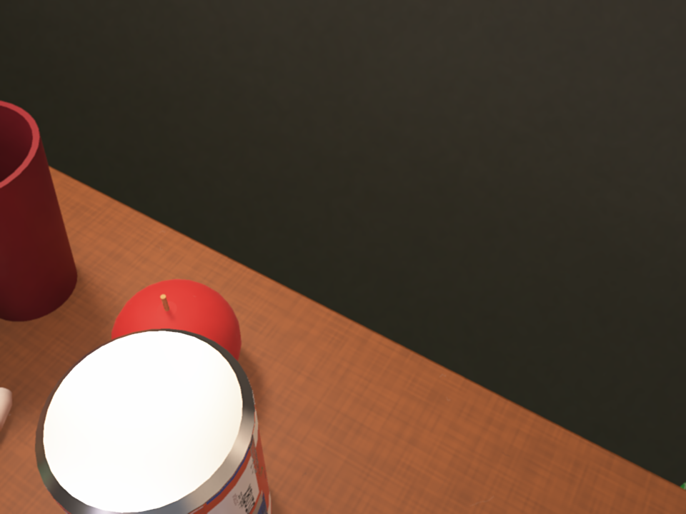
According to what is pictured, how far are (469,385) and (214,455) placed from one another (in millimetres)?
179

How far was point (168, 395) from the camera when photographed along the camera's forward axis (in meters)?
0.23

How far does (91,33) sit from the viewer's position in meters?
0.91

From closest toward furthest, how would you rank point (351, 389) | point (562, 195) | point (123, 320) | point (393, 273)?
point (123, 320) → point (351, 389) → point (562, 195) → point (393, 273)

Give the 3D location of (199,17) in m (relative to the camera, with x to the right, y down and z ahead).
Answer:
(-0.167, -0.280, 0.780)

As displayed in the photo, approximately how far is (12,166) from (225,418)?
22.0 centimetres

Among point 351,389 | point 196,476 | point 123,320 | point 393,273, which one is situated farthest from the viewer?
point 393,273

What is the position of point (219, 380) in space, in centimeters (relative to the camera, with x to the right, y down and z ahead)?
(-4.4, 4.4, 23.6)

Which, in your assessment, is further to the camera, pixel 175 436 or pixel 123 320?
pixel 123 320

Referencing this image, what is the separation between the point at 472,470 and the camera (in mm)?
331

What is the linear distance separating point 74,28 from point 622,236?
76.0cm

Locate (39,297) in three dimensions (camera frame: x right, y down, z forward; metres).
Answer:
(-0.167, 0.022, 0.367)

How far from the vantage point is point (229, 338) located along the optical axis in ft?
1.07

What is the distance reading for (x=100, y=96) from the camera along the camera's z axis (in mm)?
1010

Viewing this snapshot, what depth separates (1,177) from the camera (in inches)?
14.45

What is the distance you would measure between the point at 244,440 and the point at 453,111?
52.1 centimetres

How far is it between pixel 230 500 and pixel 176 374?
0.05 meters

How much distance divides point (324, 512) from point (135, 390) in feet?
0.42

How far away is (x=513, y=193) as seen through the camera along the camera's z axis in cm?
71.2

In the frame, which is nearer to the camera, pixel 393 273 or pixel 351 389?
pixel 351 389

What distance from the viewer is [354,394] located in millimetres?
355

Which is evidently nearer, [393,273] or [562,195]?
[562,195]

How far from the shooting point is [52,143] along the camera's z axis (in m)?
1.20
